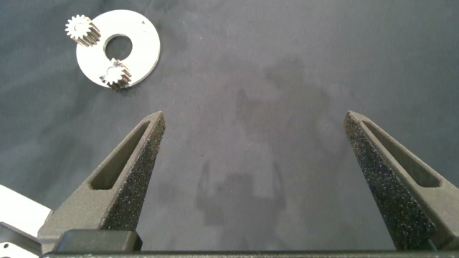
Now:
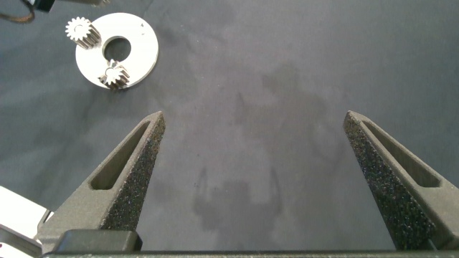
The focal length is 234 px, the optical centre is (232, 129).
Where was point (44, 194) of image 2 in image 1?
[46, 194]
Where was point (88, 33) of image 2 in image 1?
[88, 31]
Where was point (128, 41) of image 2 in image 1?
[129, 38]
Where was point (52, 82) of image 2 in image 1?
[53, 81]
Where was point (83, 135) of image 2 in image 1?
[85, 135]
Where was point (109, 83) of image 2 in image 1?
[110, 83]
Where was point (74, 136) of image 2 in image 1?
[77, 136]
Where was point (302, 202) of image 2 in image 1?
[307, 202]
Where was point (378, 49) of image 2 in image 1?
[386, 45]
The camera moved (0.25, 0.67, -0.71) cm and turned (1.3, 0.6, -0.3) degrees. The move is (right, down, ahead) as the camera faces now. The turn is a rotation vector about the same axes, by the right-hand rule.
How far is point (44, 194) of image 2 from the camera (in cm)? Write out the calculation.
In image 1: (46, 194)
Lens distortion: small
Corrected for the turn = (46, 194) rotated by (-1.3, -0.6, 0.3) degrees = (40, 199)
Parallax in y = 199 − 194 = 5 px, too small to triangulate
Estimated depth ≈ 35.7 cm
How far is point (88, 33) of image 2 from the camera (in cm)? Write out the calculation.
In image 1: (88, 31)
Lens distortion: small
Corrected for the turn = (88, 31) rotated by (-1.3, -0.6, 0.3) degrees = (86, 36)
Parallax in y = 36 − 33 = 3 px, too small to triangulate
Estimated depth ≈ 37.3 cm
